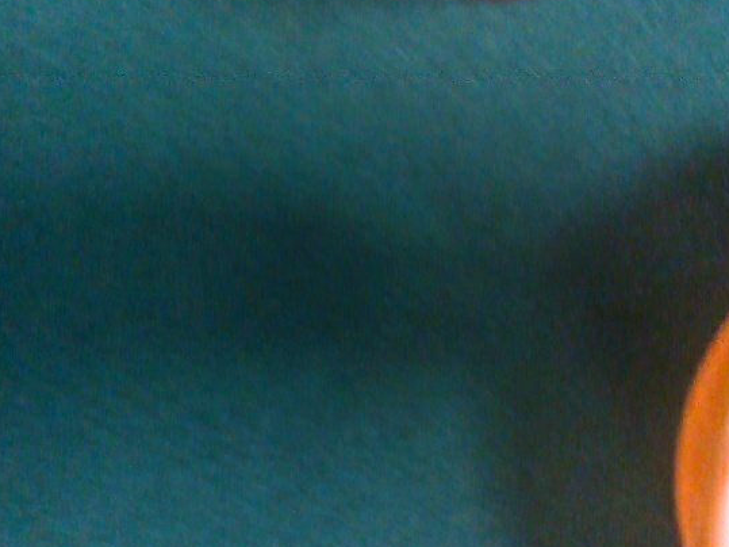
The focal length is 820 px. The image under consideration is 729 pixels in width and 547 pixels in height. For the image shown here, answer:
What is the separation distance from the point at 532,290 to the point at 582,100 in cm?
3.7

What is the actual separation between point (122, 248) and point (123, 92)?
0.097ft

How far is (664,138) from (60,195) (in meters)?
0.115

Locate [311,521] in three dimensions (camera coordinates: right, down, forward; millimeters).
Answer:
(-10, 48, 158)

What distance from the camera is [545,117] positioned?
15.6 centimetres

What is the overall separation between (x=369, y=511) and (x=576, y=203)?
0.071m

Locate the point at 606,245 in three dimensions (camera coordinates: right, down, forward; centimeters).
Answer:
(4.6, -0.5, 15.6)

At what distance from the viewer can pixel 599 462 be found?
157 mm

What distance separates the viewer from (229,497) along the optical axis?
158 mm

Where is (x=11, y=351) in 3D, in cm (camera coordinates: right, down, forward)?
(-6.8, 1.5, 15.9)

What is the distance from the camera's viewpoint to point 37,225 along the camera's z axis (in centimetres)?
15.9

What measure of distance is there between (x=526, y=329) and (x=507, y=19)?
0.193 ft

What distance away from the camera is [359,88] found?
0.516 feet

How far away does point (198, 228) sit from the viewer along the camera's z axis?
158mm

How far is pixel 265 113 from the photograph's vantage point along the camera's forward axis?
0.517 ft

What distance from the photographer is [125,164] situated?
158mm

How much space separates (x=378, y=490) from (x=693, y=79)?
0.098 metres

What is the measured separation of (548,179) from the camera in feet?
0.514
